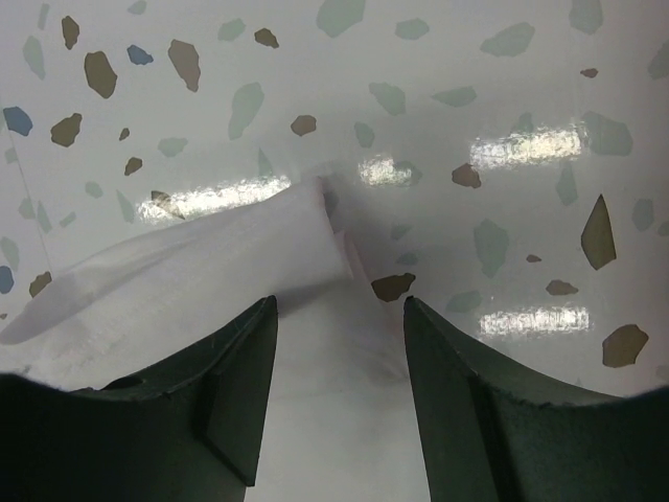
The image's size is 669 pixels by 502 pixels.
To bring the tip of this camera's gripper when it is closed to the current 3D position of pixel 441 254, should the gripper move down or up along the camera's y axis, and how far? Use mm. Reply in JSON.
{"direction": "up", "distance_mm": 19}

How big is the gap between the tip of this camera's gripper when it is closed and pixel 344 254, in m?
0.022

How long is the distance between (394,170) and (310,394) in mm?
106

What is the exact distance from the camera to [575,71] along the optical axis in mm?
140

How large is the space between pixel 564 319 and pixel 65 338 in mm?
201

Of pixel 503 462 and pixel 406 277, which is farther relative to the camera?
pixel 406 277

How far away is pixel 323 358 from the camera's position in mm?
181

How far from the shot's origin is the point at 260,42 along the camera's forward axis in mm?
158

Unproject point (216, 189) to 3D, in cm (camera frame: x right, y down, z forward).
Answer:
(-5.4, -2.9, 17.5)

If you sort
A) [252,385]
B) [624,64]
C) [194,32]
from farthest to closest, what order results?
[194,32] > [624,64] > [252,385]

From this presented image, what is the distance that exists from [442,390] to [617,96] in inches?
4.74

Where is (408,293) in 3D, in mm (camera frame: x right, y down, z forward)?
(27, 15, 169)

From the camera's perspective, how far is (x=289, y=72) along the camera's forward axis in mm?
158

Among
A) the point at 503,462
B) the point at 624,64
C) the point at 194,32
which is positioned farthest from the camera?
the point at 194,32

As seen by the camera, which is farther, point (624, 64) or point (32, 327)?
point (32, 327)

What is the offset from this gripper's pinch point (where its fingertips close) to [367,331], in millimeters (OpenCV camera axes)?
(12, 13, 22)

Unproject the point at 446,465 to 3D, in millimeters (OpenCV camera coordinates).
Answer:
(23, 46, 89)

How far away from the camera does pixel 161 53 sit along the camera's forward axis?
166 millimetres

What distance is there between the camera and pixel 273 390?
19.1cm

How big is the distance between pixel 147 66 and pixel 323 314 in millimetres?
126

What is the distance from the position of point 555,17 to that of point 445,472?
0.478ft

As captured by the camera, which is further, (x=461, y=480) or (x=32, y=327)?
(x=32, y=327)

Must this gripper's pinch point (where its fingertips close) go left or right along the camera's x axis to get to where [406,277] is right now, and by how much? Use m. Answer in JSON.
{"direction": "right", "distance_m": 0.027}

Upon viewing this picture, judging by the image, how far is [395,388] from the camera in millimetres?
179

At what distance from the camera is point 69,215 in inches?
7.55

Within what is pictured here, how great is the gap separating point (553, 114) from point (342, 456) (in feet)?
0.555

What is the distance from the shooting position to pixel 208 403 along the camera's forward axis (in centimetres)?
7.4
